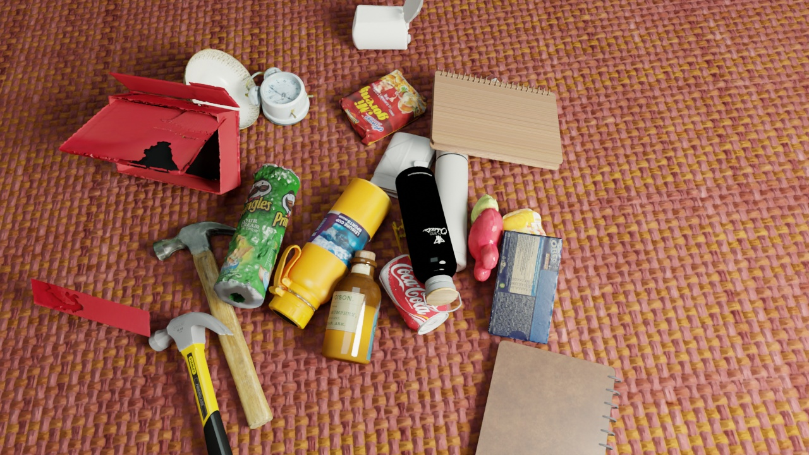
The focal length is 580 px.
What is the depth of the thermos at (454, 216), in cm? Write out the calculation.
Opposite edges: (457, 153), (457, 271)
Real span across the view ≈ 18.3 cm
Span in pixels = 271 − 153 = 118 px
Depth = focal length × real span ÷ span in pixels = 580 × 18.3 ÷ 118 = 89.9 cm
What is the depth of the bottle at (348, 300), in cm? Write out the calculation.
Opposite edges: (365, 250), (344, 360)
Real span across the view ≈ 15.8 cm
Span in pixels = √((365 − 344)² + (360 − 250)²) = 112 px
Depth = focal length × real span ÷ span in pixels = 580 × 15.8 ÷ 112 = 81.8 cm
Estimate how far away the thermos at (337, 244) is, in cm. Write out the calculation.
Opposite edges: (371, 182), (278, 315)
Real span across the view ≈ 24.0 cm
Span in pixels = √((371 − 278)² + (315 − 182)²) = 162 px
Depth = focal length × real span ÷ span in pixels = 580 × 24.0 ÷ 162 = 85.9 cm
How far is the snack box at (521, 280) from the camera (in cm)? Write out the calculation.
Opposite edges: (535, 235), (519, 339)
Real span across the view ≈ 14.9 cm
Span in pixels = √((535 − 519)² + (339 − 235)²) = 105 px
Depth = focal length × real span ÷ span in pixels = 580 × 14.9 ÷ 105 = 82.3 cm
